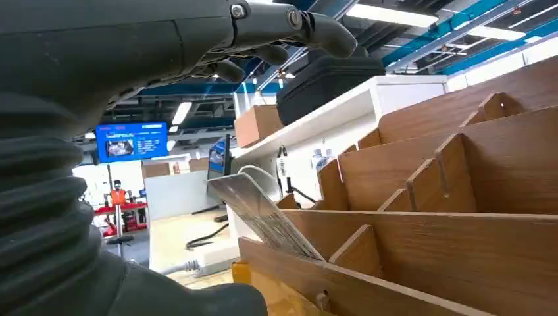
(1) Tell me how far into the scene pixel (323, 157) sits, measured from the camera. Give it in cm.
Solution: Pixel (323, 157) sits about 96.8 centimetres away.
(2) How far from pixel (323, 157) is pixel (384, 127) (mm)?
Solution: Straight line: 715 millimetres.
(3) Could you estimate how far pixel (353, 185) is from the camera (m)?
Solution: That's 0.229 metres.
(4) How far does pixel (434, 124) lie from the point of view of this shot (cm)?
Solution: Roughly 22.3 centimetres from the viewpoint.
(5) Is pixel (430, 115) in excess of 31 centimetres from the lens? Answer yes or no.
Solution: no
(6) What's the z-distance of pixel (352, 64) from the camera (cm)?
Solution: 71.4 centimetres, roughly.
